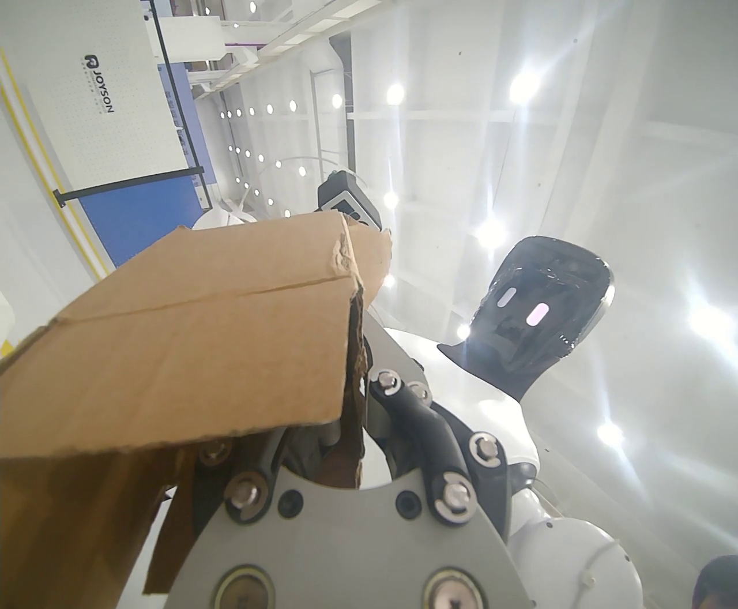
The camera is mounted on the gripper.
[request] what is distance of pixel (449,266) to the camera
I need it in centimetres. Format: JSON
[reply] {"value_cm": 471.8}
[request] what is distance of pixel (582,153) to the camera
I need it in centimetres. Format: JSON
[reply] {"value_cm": 273.4}
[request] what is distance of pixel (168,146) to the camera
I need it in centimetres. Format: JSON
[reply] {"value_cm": 226.6}
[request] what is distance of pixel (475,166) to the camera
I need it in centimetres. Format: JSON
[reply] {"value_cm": 380.2}
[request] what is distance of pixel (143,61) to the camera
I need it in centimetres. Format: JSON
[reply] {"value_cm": 189.4}
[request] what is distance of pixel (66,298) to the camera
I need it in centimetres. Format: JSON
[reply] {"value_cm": 180.0}
